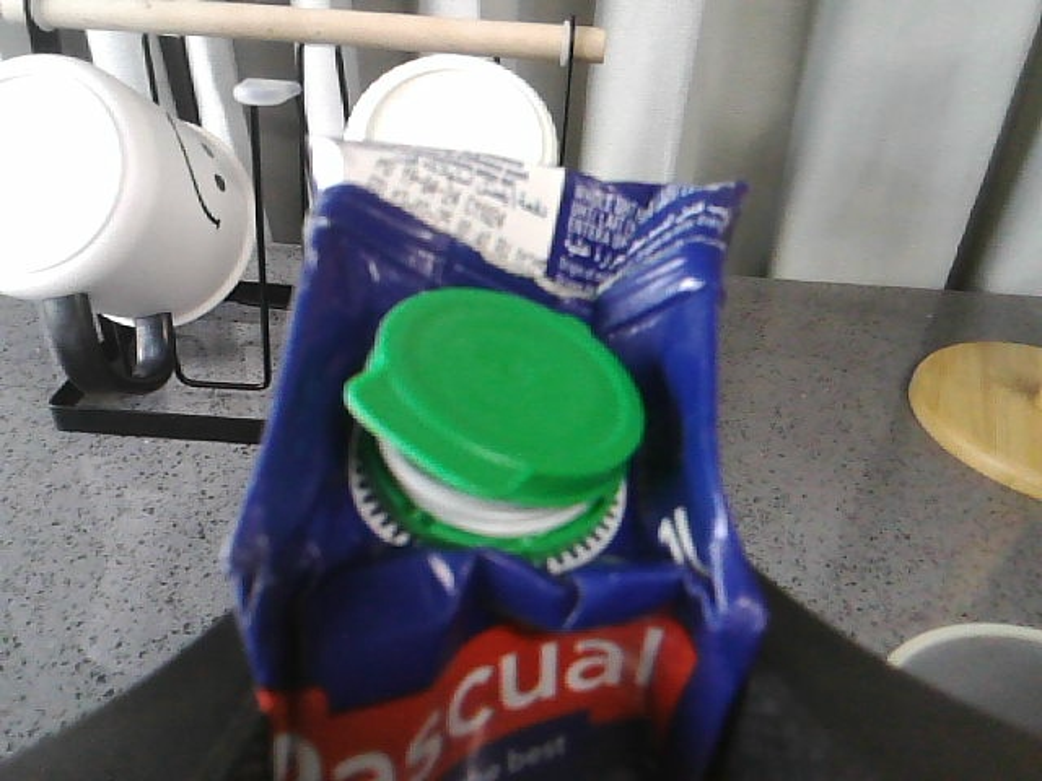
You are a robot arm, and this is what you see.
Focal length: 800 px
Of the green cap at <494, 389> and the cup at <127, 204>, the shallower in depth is the green cap.
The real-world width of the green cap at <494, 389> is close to 1.1 inches.
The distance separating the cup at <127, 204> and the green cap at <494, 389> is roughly 9.3 inches.
